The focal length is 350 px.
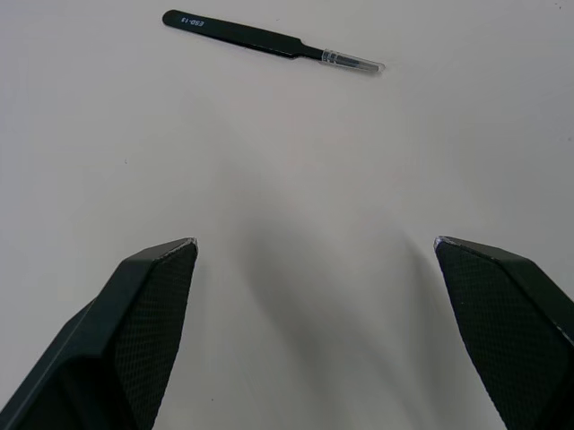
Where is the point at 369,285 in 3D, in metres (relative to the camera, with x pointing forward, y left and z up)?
(0.114, -0.027, -0.023)

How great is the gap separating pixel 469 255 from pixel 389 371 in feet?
0.146

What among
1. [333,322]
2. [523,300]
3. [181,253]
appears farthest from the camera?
[333,322]

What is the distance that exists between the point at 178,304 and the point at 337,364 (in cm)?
5.3

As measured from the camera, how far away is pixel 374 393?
0.103 meters

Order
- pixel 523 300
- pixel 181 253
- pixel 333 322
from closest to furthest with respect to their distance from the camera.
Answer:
pixel 523 300 < pixel 181 253 < pixel 333 322

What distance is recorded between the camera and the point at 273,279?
11.9cm

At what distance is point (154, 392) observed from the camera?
7.0cm

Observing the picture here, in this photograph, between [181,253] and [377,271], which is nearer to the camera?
[181,253]

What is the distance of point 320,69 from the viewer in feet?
0.505

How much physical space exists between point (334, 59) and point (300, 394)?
0.131 metres

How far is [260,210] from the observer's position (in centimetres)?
13.0

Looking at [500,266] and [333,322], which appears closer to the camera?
[500,266]

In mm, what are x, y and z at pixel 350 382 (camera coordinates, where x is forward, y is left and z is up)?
(105, -19, -50)

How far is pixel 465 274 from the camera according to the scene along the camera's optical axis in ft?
0.279

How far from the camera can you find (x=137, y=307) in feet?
0.203

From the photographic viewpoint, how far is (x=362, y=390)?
104mm

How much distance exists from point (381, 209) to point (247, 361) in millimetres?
67

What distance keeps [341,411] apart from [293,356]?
21 millimetres

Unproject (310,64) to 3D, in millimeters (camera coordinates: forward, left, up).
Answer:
(156, -11, 67)

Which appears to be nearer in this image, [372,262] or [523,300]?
[523,300]

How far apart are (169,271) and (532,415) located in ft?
0.249

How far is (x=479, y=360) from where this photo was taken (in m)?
0.080
